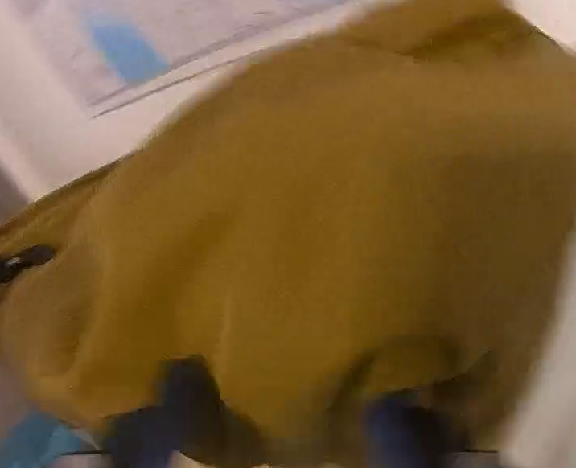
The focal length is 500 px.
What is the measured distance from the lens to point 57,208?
37.5cm

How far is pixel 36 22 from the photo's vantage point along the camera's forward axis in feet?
1.683

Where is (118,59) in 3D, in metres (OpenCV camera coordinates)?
(-0.165, -0.174, 0.450)

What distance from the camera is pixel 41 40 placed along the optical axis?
1.772ft

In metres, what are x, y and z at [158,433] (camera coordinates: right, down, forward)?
(-0.024, 0.038, 0.087)

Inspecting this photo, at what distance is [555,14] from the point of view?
18.2 cm

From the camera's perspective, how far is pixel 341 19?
0.863ft

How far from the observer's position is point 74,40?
48.1cm

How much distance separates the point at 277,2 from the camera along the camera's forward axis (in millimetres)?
283

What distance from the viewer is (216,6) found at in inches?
12.46

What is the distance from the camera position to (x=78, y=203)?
365 mm
